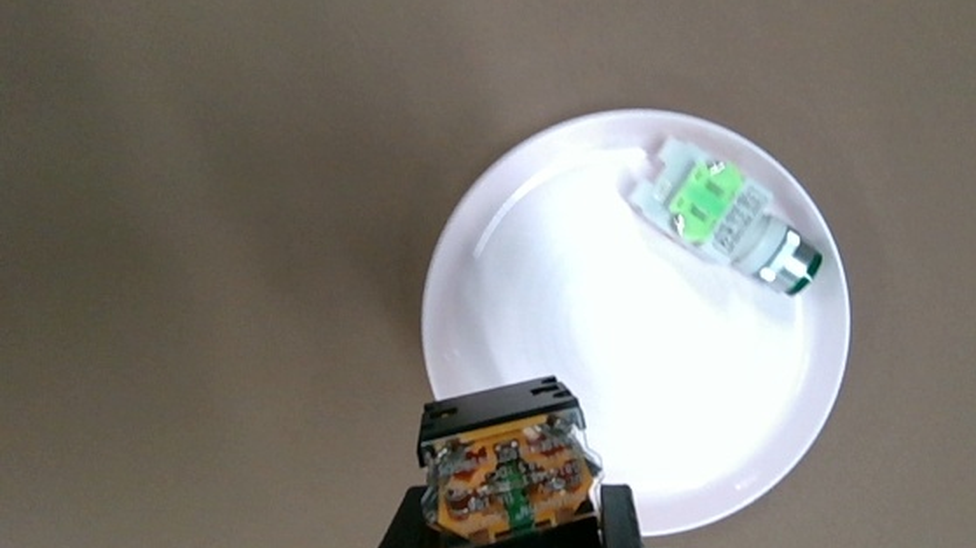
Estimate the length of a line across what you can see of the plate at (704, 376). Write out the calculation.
Real span ≈ 18.0 cm
Edges: (470, 188), (825, 421)
Span in the image = √((825 − 470)² + (421 − 188)²) = 425 px
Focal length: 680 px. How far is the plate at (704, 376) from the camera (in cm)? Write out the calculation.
Distance from the camera = focal length × real span / span in the image = 680 × 18.0 / 425 = 28.8 cm
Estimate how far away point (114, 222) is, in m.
0.294
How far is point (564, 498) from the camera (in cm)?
13.7
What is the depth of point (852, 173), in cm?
30.3
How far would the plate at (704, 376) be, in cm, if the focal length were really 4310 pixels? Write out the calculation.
Distance from the camera = focal length × real span / span in the image = 4310 × 18.0 / 425 = 182.5 cm
